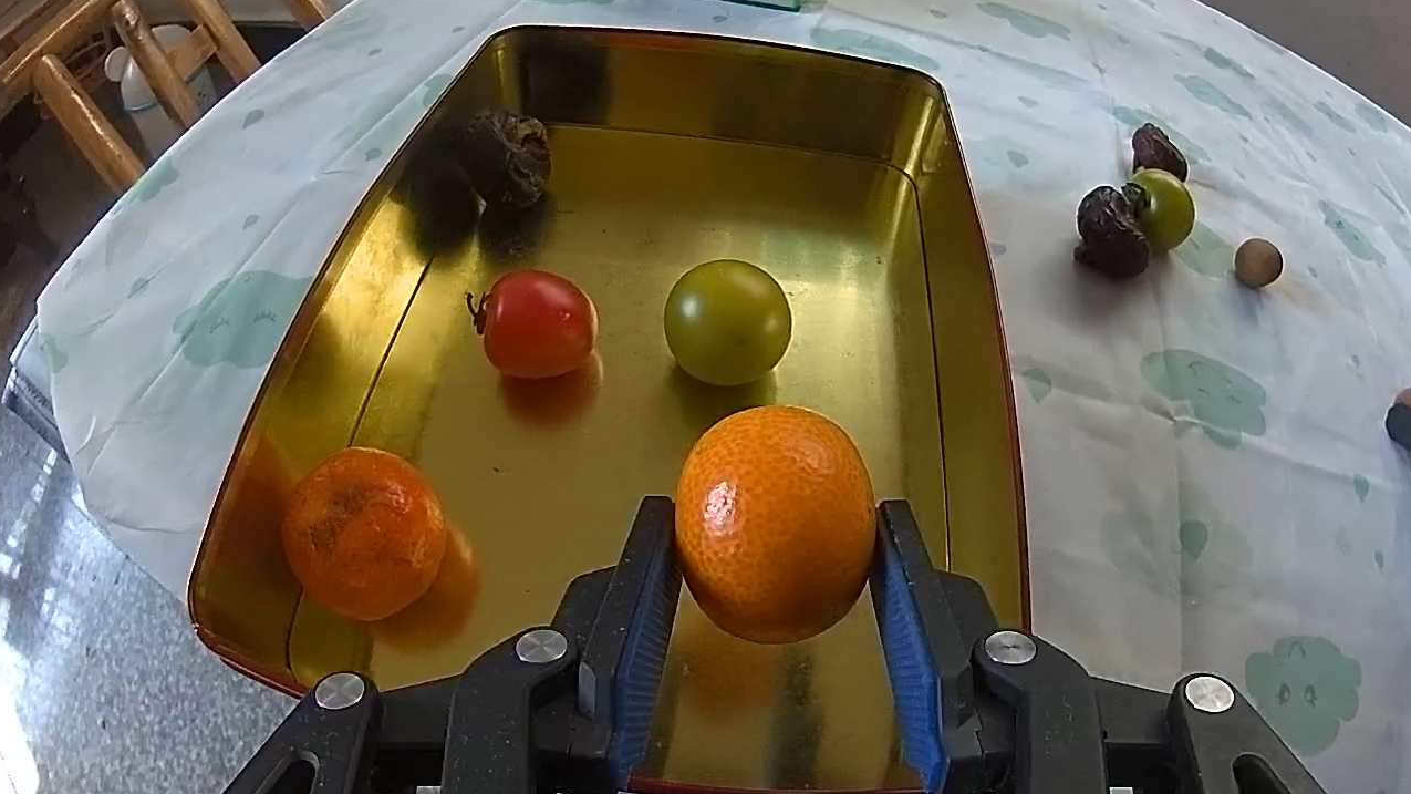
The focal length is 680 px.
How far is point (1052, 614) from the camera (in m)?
0.169
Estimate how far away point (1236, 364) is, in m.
0.239
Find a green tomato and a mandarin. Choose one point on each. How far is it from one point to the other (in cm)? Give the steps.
Green tomato: pixel (728, 322), depth ≈ 18.3 cm
Mandarin: pixel (771, 492), depth ≈ 10.2 cm
Difference in the image plane ≈ 3.0 cm
Depth difference = 18.3 - 10.2 = 8.1 cm
Distance = √(difference in the image plane² + depth difference²) = √(3.0² + 8.1²) = 8.6 cm
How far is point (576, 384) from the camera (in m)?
0.197
